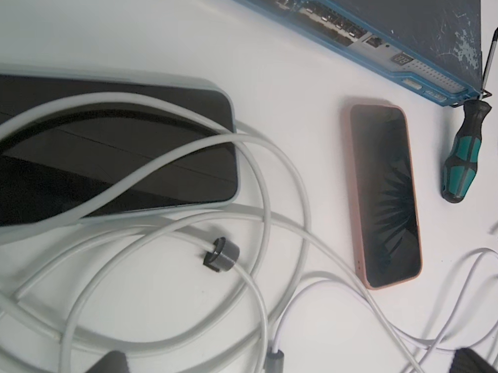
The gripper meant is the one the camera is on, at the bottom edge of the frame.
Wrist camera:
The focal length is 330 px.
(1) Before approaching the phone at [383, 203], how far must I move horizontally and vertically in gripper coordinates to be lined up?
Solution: It's 8.2 cm to the right and 6.4 cm down in the gripper's frame.
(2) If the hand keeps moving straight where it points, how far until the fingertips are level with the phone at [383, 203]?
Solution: Around 18.5 cm to go.
